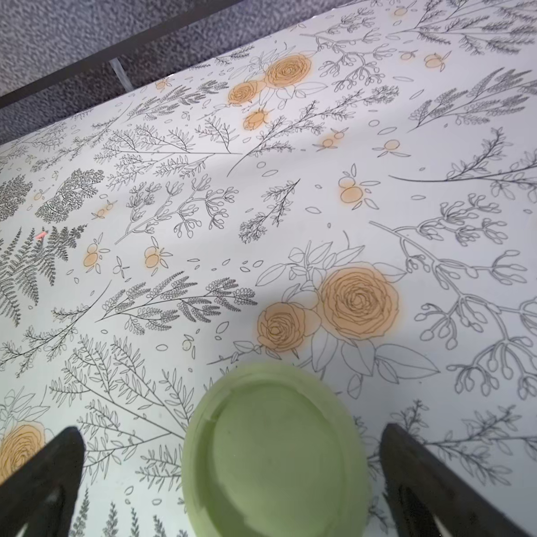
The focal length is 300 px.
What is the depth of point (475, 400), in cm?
12.5
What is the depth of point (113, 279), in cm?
22.0
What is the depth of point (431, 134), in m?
0.19
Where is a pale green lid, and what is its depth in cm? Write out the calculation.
Location: (275, 457)
Endpoints: (184, 449), (363, 449)
Size in the image = 363 - 184 = 179 px
Physical size ≈ 7.9 cm
Distance from the camera = focal length × physical size / size in the image = 300 × 7.9 / 179 = 13.2 cm
